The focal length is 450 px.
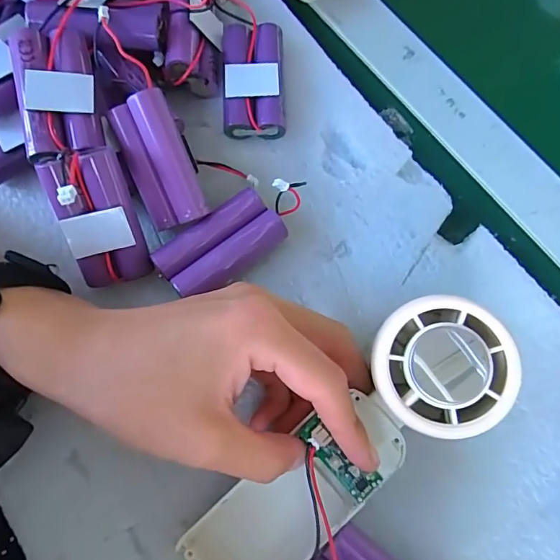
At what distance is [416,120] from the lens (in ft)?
0.932

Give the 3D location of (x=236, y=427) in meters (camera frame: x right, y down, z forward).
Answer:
(-0.017, 0.057, 0.173)

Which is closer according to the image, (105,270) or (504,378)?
(504,378)

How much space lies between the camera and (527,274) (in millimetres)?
239

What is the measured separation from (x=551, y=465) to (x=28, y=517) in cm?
24.9

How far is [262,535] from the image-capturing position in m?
0.204

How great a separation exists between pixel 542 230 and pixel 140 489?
0.258 m

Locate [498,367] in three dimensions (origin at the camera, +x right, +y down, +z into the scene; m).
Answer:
(0.085, 0.034, 0.175)

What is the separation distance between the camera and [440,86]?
289mm

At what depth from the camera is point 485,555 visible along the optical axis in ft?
0.670

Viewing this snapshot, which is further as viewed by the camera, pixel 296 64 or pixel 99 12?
pixel 296 64

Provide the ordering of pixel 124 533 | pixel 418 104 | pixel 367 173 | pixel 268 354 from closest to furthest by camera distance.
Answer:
pixel 268 354, pixel 124 533, pixel 367 173, pixel 418 104

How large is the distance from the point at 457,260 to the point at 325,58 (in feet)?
0.489

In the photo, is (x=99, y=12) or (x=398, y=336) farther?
(x=99, y=12)

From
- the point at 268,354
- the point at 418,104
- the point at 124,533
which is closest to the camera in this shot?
the point at 268,354

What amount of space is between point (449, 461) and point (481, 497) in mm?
21

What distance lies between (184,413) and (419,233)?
157 mm

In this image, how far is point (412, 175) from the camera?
0.262 meters

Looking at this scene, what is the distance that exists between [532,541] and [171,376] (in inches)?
7.12

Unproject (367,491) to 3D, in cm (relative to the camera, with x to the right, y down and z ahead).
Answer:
(3.8, 9.0, 19.3)

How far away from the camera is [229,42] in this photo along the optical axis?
27.3 cm

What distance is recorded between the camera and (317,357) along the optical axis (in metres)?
0.174

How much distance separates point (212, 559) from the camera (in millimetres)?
202
